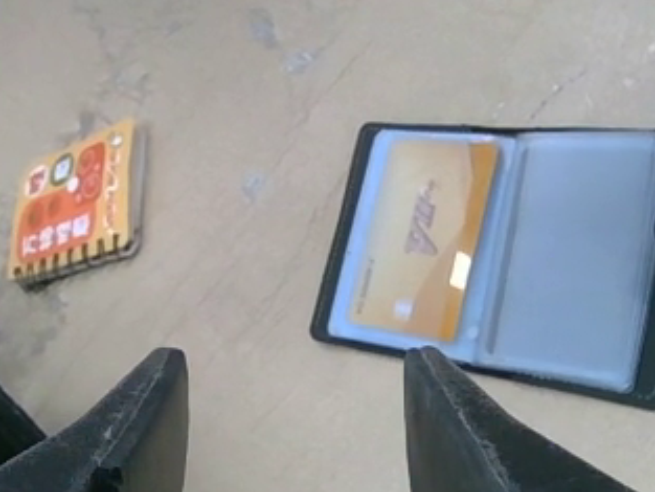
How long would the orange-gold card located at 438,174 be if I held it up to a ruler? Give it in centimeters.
I'd put the orange-gold card located at 438,174 at 8.5 cm.
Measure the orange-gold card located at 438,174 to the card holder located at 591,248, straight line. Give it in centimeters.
About 7.7 cm apart.
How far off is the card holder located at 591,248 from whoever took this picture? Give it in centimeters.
It's 34.2 cm away.
